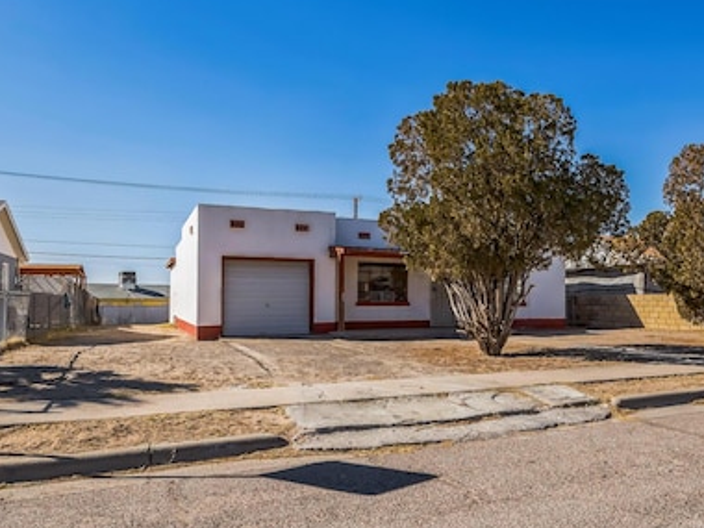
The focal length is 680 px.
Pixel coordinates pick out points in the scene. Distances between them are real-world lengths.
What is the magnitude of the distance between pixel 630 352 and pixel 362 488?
34.8 ft

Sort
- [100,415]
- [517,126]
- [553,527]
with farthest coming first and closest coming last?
[517,126]
[100,415]
[553,527]

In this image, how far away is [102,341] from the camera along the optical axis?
19.1 metres

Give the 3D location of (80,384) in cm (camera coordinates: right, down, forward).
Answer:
(-384, 171, 1019)

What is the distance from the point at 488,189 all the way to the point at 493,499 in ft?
27.5

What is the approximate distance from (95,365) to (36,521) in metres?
8.23

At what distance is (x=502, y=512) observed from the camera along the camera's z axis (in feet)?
15.3

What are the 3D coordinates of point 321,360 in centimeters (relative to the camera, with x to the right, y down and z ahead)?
(-55, 184, 1328)

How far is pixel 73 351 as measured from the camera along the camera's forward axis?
51.8ft

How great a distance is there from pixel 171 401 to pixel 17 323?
11286 mm

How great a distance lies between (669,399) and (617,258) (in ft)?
31.1

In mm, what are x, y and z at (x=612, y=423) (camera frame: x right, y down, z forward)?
(3004, 1833, 7729)

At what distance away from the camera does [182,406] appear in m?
8.31

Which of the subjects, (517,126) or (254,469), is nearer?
(254,469)

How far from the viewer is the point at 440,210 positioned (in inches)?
505

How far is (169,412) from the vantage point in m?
7.95

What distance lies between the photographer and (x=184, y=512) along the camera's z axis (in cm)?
485

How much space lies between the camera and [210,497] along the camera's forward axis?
5.19m

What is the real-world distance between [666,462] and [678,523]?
1.70 m

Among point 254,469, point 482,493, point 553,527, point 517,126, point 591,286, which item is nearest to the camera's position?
point 553,527

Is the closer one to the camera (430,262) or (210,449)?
(210,449)

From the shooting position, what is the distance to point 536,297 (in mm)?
23544

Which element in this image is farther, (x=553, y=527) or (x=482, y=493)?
(x=482, y=493)
